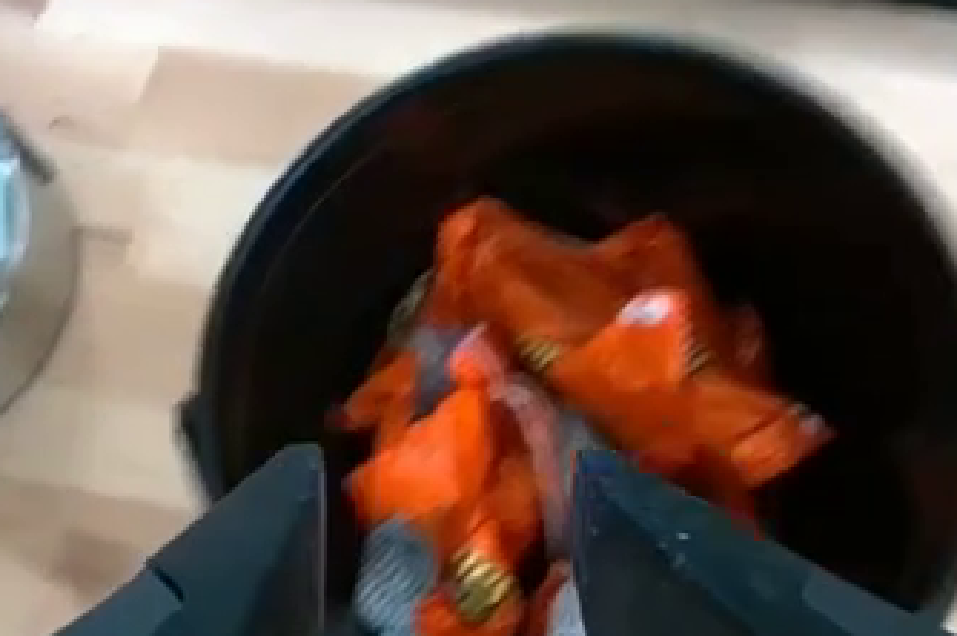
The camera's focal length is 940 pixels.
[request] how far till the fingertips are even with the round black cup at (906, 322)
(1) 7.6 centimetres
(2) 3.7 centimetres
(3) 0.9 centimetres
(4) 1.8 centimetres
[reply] 1
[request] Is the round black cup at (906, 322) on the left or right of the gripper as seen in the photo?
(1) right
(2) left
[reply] 1
